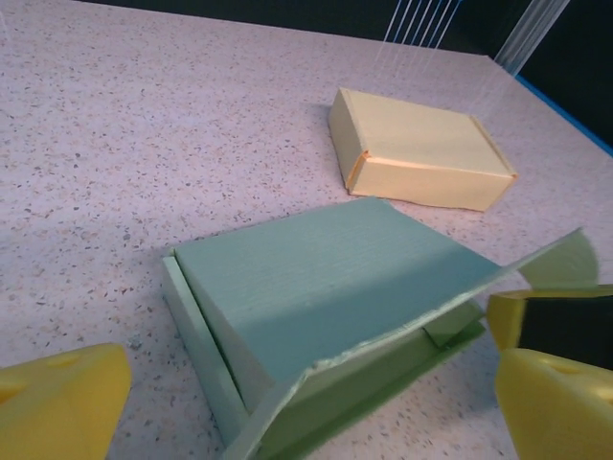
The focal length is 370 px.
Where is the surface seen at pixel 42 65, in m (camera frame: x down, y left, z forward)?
(-0.143, 0.230, 0.322)

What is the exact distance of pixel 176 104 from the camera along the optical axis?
13.29 inches

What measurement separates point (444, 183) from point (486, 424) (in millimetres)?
187

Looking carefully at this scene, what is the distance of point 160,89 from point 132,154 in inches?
3.90

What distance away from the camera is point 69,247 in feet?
0.715

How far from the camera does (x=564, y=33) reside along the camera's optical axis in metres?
0.626

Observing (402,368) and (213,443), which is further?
(402,368)

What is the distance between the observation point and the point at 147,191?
26.2cm

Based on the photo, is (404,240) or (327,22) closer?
(404,240)

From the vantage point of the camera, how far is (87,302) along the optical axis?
0.657 ft

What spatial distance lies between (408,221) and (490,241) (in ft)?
0.454

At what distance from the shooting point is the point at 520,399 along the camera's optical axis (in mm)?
83

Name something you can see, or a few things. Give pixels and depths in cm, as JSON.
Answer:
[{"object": "green box", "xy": [316, 277], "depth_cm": 18.0}, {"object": "table", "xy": [145, 124], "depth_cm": 30.8}]

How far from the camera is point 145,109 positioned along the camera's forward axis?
32.0 centimetres

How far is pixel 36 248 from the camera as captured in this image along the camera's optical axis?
8.35 inches

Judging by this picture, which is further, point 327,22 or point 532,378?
point 327,22

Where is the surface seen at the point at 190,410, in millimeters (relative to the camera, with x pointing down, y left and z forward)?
(88, 57, 180)

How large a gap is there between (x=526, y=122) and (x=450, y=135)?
26.7 cm
